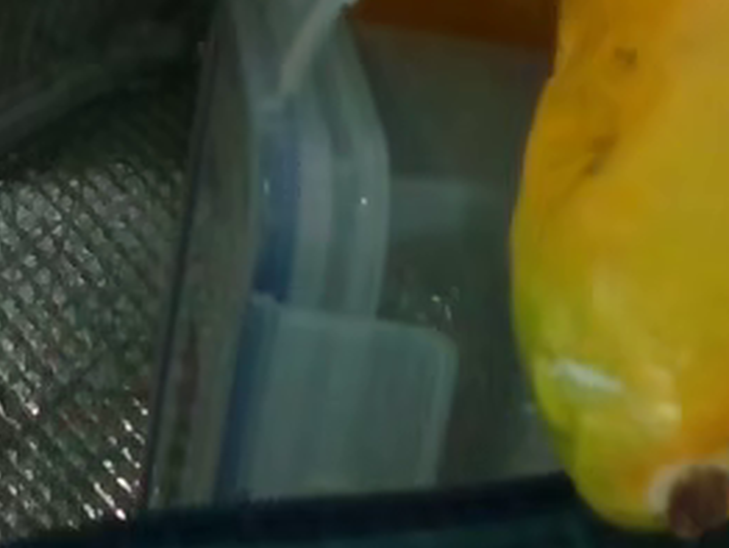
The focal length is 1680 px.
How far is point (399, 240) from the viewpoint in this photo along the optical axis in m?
0.237

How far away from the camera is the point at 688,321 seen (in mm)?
175

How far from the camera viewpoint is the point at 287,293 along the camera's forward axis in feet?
0.778

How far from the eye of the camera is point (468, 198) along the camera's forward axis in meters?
0.239

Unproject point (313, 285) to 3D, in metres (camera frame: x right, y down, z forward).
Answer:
(-0.007, 0.002, 0.237)

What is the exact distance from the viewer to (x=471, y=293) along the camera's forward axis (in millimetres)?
239

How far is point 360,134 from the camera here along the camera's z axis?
9.53 inches

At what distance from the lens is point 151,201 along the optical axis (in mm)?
369

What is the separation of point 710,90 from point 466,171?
53mm

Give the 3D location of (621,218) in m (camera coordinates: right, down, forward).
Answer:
(0.028, -0.006, 0.182)

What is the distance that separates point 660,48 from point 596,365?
46mm

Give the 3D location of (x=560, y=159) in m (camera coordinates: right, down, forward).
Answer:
(0.022, -0.013, 0.194)

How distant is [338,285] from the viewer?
237 mm

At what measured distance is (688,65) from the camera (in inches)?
7.83
